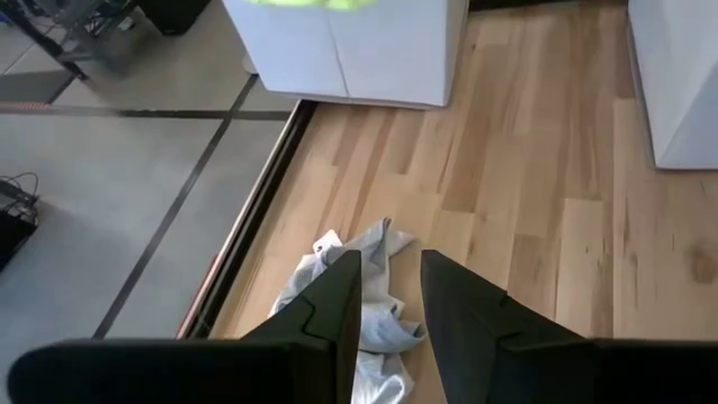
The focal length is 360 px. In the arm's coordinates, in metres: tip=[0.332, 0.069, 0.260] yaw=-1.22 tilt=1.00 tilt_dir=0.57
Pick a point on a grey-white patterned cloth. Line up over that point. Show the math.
Grey-white patterned cloth: pixel (389, 336)
Where the gripper would land: (476, 394)
Error right in the image ≈ -0.069 m
Error up in the image ≈ 0.051 m
Image right, in the arm's axes = (cos(yaw), sin(yaw)) = (cos(-1.22), sin(-1.22)) = (0.344, -0.939)
Image up, in the arm's axes = (-sin(yaw), cos(yaw)) = (0.939, 0.344)
Move = error right * image right + error up * image up = -0.069 * (0.344, -0.939) + 0.051 * (0.939, 0.344) = (0.024, 0.082) m
Goal = tip + move = (0.332, 0.069) + (0.024, 0.082) = (0.356, 0.151) m
Length of the move = sqrt(0.024^2 + 0.082^2) = 0.085 m
Lined up before the move (within 0.02 m)? 0.085 >= 0.02, so no
